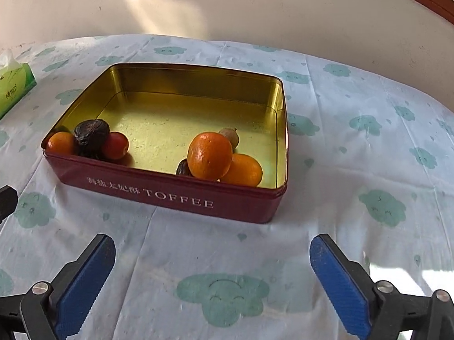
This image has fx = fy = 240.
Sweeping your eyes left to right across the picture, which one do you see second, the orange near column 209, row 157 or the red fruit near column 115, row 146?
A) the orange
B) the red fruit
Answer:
A
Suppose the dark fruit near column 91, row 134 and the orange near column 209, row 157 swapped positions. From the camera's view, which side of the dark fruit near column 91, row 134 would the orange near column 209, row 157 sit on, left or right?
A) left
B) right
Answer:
A
